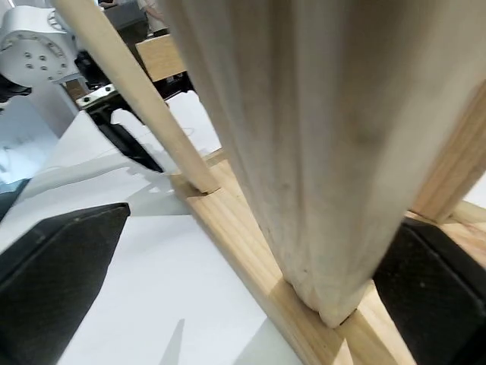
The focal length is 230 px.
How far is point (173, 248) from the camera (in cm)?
19.6
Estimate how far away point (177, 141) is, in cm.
19.1
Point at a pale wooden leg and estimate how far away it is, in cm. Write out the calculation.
Location: (120, 60)
Opposite edges: (126, 101), (151, 83)
Apparent size = √((151 − 126)² + (101 − 83)²) = 31 px
True size ≈ 2.2 cm
Distance from the camera = focal length × true size / apparent size = 230 × 2.2 / 31 = 16.3 cm
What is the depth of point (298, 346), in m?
0.117
